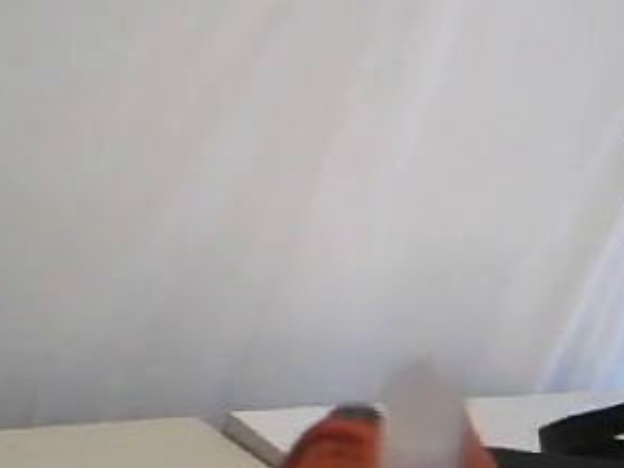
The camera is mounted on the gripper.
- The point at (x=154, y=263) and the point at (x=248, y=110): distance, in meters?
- about 0.185 m
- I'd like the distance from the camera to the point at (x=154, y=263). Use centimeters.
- about 111.8 cm
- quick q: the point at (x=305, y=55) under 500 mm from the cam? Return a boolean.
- false
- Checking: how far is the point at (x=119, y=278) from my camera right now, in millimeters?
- about 1095 mm
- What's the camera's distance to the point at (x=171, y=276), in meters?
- about 1.142 m
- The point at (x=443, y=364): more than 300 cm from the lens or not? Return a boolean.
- false
